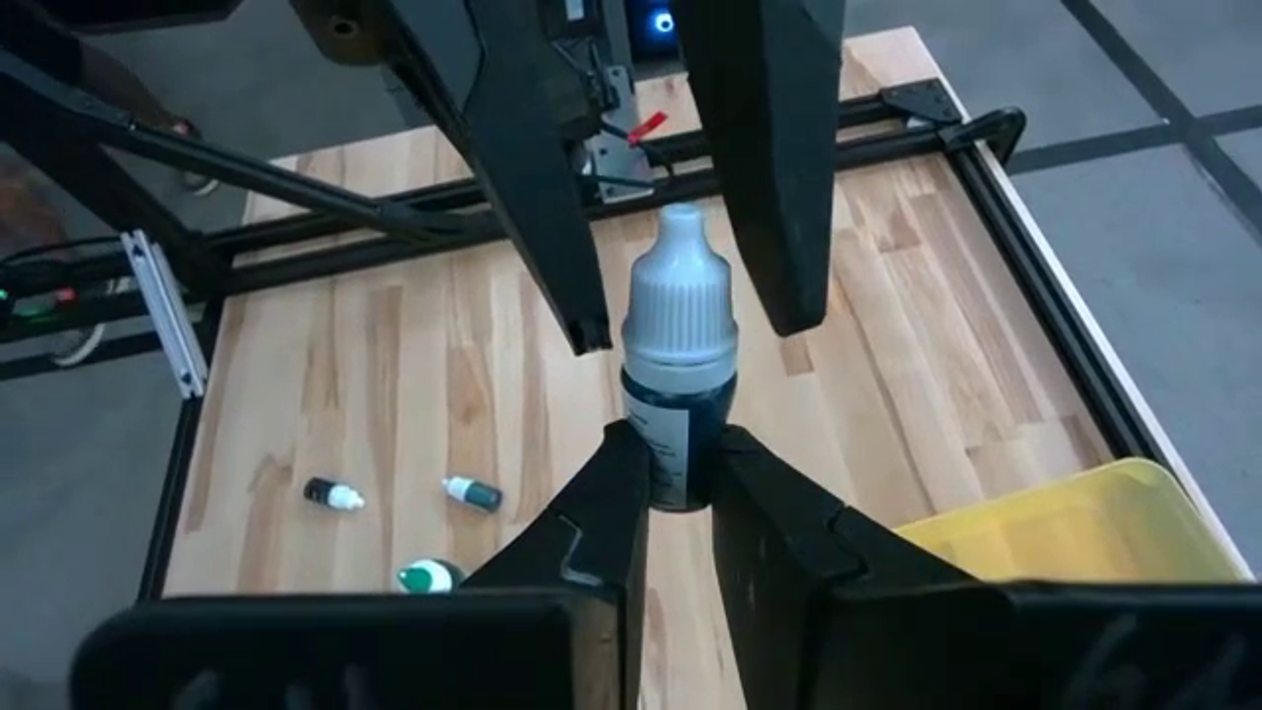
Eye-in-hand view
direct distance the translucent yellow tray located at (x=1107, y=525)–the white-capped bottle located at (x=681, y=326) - 485 mm.
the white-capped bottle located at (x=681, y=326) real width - 16 mm.
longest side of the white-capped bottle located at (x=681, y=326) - 48 mm.
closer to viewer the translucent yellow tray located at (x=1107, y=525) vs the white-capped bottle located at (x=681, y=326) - The white-capped bottle.
